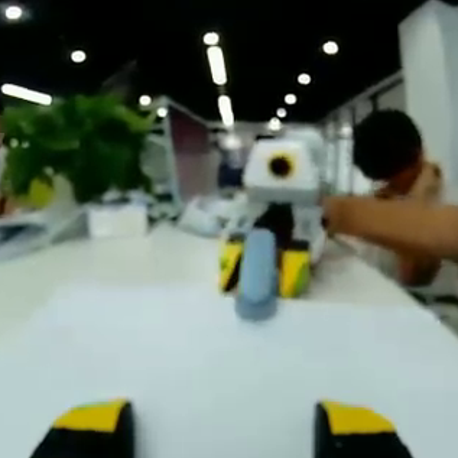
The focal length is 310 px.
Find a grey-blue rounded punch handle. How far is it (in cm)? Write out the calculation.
Position in the image: (256, 294)
Edges: (239, 275), (278, 275)
Apparent size = 278 - 239 = 39 px
Physical size ~ 2.6 cm
Depth = focal length * physical size / apparent size = 310 * 2.6 / 39 = 20.7 cm
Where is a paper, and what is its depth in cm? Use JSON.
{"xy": [224, 389], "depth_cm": 14.1}
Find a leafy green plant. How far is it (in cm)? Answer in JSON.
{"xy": [85, 139], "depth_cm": 42.4}
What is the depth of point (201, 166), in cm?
78.2
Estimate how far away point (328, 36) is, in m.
3.129
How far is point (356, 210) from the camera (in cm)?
38.3
